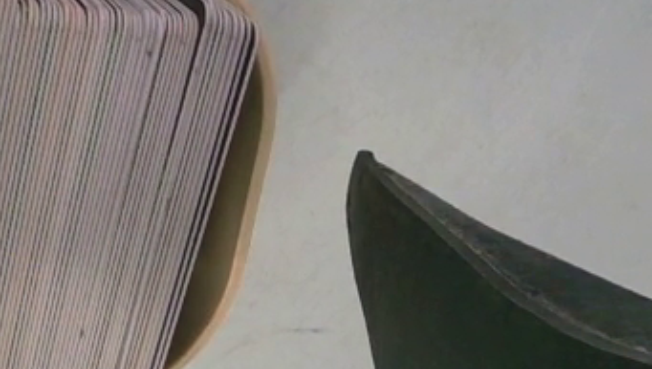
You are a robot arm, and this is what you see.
What's the distance between the spot at 540,354 and the spot at 513,176? Give it in m.
Answer:
approx. 0.160 m
How far back from the lens is the spot at 540,354? Give it in m.
Answer:
approx. 0.087 m
The spot at 607,209 is how far from the camera? Give it in m.
Answer:
approx. 0.264 m
How far off is the spot at 8,203 from the spot at 559,153? Give it in m.
Answer:
approx. 0.168 m
Of the two, the spot at 8,203 and the spot at 513,176, which one is farther back?
Answer:
the spot at 513,176
How far off is the spot at 251,348 from whoever took this picture? Give it in m.
Answer:
approx. 0.234 m
